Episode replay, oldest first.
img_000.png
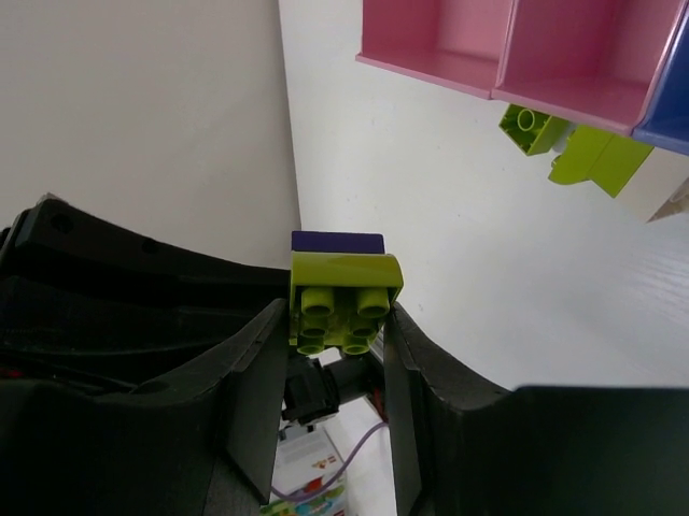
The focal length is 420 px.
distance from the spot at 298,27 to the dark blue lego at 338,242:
56 cm.
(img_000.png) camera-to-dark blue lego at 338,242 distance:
14 cm.
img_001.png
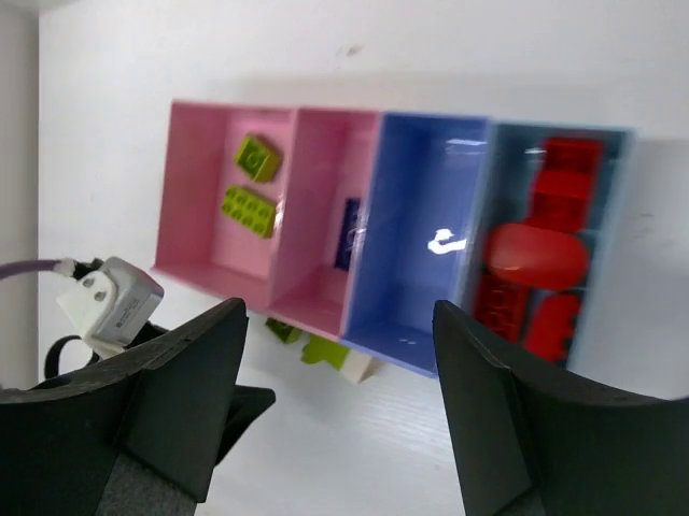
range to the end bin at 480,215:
26 cm.
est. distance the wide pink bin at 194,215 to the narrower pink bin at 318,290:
16 cm.
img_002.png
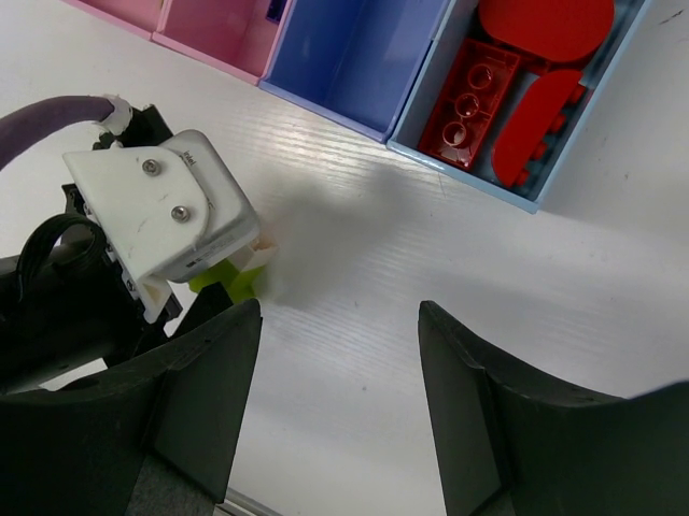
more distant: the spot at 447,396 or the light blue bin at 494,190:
The light blue bin at 494,190.
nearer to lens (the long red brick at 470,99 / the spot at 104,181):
The spot at 104,181.
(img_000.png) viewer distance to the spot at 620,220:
24 cm.
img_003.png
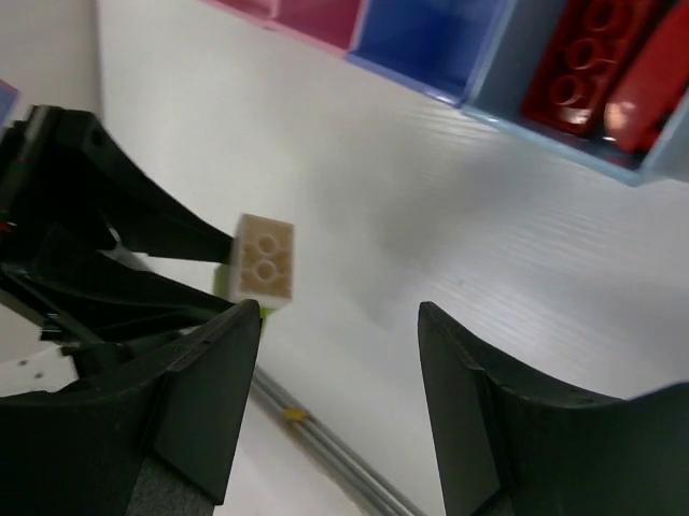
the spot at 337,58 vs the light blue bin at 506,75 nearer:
The light blue bin at 506,75.
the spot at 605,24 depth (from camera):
18 cm.
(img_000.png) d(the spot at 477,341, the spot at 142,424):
38 cm.
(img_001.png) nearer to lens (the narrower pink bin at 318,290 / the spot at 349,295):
The spot at 349,295.
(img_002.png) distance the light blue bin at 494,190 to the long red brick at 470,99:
7 cm.
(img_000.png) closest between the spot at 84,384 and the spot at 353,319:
The spot at 353,319.
